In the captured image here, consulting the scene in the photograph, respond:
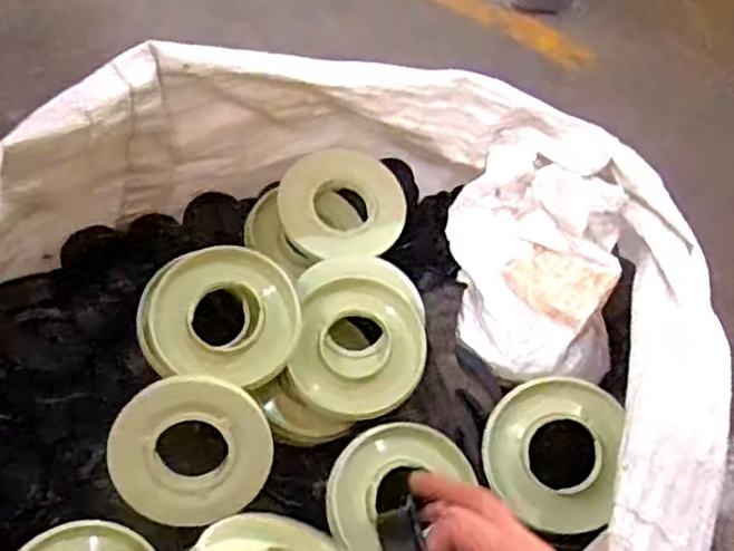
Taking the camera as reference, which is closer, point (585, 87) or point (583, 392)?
point (583, 392)

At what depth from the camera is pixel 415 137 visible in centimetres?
71.1

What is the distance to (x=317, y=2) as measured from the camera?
2382 millimetres

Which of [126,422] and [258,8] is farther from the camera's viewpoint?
[258,8]

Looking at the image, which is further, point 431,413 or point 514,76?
point 514,76

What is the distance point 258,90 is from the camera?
64.1cm

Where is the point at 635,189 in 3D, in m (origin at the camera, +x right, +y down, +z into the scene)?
(0.247, -0.080, 0.670)

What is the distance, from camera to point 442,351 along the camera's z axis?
2.140 feet

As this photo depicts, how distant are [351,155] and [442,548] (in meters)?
0.481

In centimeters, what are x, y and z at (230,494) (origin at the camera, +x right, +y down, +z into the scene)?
(-11.6, 18.6, 61.7)

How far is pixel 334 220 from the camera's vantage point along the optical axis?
2.586ft

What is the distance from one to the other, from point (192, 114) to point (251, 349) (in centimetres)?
21.4

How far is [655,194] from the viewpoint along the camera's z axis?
66.6 centimetres

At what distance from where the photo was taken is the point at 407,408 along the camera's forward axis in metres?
0.678

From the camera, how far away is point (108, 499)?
0.631 metres

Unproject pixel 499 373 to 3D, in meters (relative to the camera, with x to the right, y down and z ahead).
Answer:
(0.121, 0.089, 0.663)

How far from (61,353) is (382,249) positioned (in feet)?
1.050

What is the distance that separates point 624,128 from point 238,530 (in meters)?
2.050

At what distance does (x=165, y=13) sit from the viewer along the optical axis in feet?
6.970

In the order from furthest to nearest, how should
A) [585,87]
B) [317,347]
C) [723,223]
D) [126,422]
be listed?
1. [585,87]
2. [723,223]
3. [317,347]
4. [126,422]

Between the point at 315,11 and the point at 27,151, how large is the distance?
6.616ft

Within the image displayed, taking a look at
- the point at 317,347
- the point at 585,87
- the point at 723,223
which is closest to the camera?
the point at 317,347

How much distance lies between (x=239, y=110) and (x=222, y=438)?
29.7 cm
